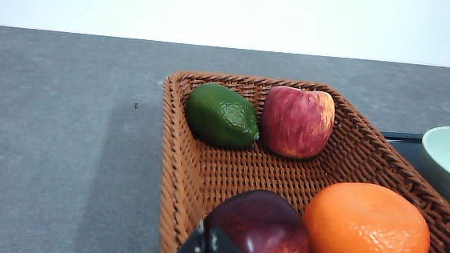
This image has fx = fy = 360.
Cropping away the half of the image with the bright orange fruit near column 368, row 234, which half would be kept, right or left?
Answer:
Left.
Measuring distance in pixels from the image's bottom edge, which of the bright orange fruit near column 368, row 234 or the streaked red apple near column 297, row 120 is farther?
Answer:
The streaked red apple.
Coming at the bright orange fruit near column 368, row 234 from the same side as the streaked red apple near column 297, row 120: is that the right or left in the camera image?
Answer:
Left.
